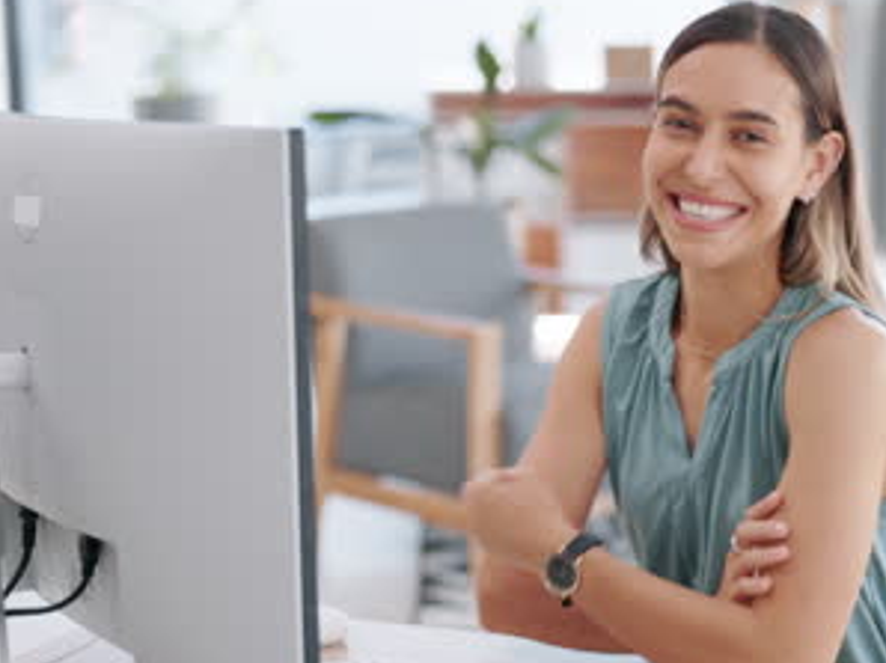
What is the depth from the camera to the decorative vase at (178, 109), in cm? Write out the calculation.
Edge pixels: (134, 107), (214, 107)
Real size across the line of sight ≈ 28.6 cm
Size in the image = 214 − 134 = 80 px
Focal length ≈ 1870 px
Distance = focal length × real size / size in the image = 1870 × 28.6 / 80 = 668.5 cm
